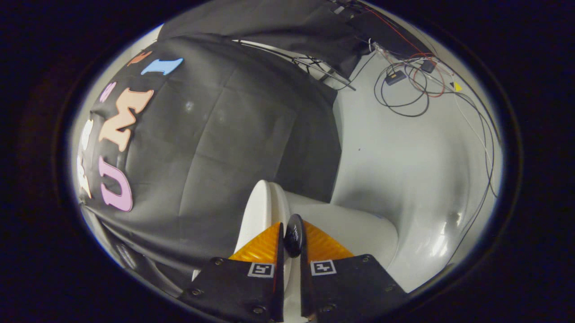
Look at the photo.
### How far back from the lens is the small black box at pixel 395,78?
Somewhere near 40.4 cm.

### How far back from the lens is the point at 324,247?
Somewhere near 9.3 cm.

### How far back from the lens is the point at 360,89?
Somewhere near 68.5 cm.

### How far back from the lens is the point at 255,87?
Somewhere near 60.0 cm.

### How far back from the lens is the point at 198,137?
Somewhere near 53.5 cm.

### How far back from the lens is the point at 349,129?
Somewhere near 75.4 cm.

